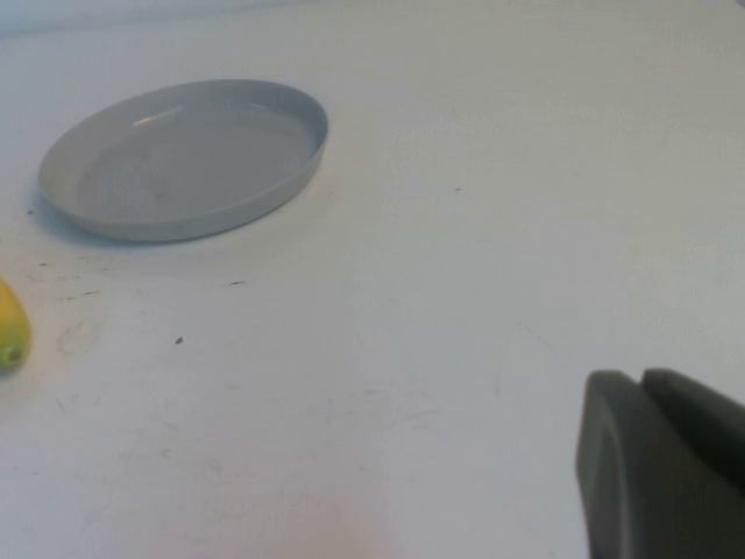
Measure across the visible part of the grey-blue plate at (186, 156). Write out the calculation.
Physical span ≈ 17.6 cm
Edge pixels: (39, 186), (325, 138)
Apparent span = √((325 - 39)² + (186 - 138)²) = 290 px
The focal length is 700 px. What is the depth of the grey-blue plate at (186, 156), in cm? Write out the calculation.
Depth = focal length × physical span / apparent span = 700 × 17.6 / 290 = 42.5 cm
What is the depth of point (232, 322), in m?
0.342
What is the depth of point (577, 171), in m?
0.430
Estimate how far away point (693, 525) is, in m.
0.071
